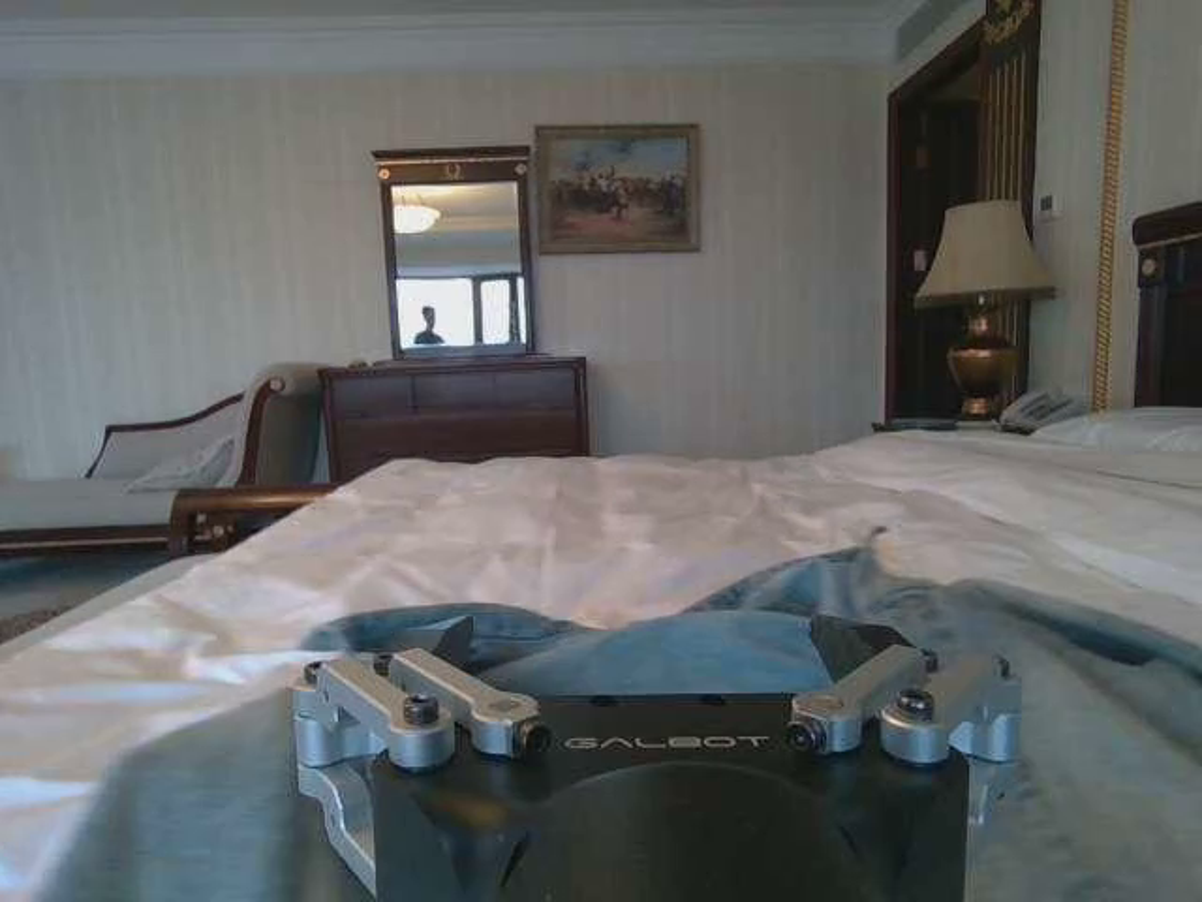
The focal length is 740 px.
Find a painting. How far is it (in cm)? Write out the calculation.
Position in the image: (615, 183)
Endpoints: (540, 190), (696, 187)
Apparent span = √((696 - 540)² + (190 - 187)²) = 156 px
Real span ≈ 76.8 cm
Distance = focal length · real span / apparent span = 740 · 76.8 / 156 = 364.3 cm
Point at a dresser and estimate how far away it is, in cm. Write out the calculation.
Position in the image: (481, 408)
Endpoints: (327, 425), (586, 398)
Apparent span = √((586 - 327)² + (425 - 398)²) = 260 px
Real span ≈ 114.1 cm
Distance = focal length · real span / apparent span = 740 · 114.1 / 260 = 324.7 cm
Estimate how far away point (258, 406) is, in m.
2.944
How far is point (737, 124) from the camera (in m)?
3.641
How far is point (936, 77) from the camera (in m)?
3.211
